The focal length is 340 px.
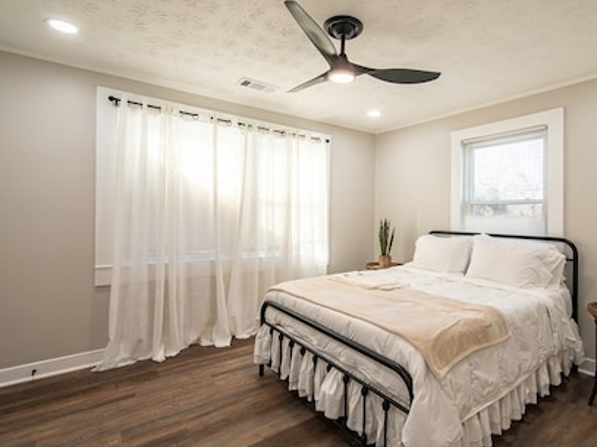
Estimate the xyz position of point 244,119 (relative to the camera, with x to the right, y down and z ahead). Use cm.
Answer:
(-56, -118, 393)

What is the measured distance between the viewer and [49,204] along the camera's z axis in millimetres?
3167

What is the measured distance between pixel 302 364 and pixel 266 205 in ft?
6.87

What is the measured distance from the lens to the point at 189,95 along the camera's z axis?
12.1 ft

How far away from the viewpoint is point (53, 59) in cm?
312

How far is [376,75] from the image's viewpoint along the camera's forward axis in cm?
214

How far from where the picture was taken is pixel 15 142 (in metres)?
3.05

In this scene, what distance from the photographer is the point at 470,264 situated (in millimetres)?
3189

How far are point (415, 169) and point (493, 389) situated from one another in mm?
3068

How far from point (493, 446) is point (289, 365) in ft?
4.69

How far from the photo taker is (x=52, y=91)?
3151mm

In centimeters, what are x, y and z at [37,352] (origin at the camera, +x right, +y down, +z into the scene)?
(-208, 105, 318)

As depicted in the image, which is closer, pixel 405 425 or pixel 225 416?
pixel 405 425

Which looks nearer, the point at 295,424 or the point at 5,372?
the point at 295,424

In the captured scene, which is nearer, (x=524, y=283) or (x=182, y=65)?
(x=524, y=283)

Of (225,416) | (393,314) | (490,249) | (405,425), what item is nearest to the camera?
(405,425)

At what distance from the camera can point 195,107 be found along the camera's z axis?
12.1 feet

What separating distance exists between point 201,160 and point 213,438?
2.54 m

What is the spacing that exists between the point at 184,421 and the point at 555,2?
11.5 feet

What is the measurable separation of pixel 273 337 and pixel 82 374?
5.46 ft

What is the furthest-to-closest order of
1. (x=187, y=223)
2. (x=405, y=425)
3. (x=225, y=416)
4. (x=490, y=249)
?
(x=187, y=223) > (x=490, y=249) > (x=225, y=416) > (x=405, y=425)

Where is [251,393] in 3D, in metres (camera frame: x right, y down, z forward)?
(-0.32, 1.30, 2.73)

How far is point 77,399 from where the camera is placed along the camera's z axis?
2.81 m
